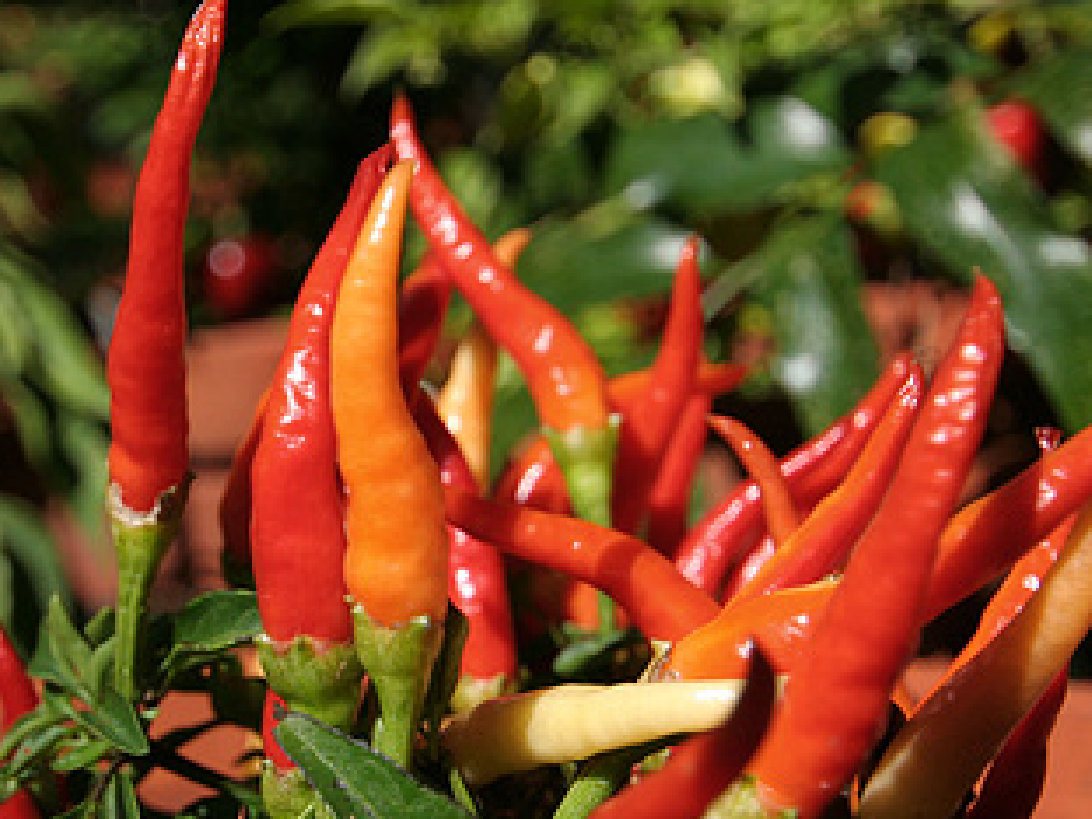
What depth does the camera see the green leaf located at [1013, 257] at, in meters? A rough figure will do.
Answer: 0.32 meters.
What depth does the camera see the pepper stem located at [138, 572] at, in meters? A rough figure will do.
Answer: 0.22 meters.
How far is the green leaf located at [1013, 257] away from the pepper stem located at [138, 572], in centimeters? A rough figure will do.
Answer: 16 centimeters.
